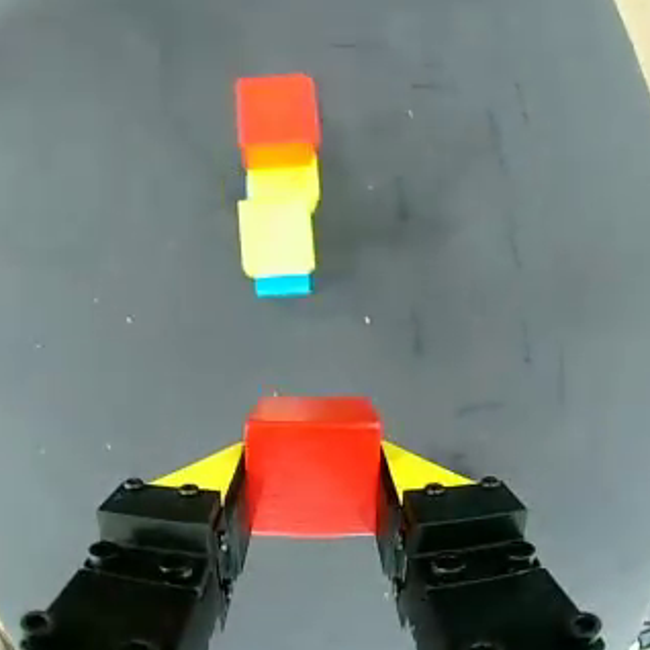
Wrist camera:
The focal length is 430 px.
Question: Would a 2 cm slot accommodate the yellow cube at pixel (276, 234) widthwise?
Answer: No

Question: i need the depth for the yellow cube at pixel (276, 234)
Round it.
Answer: Close to 0.18 m.

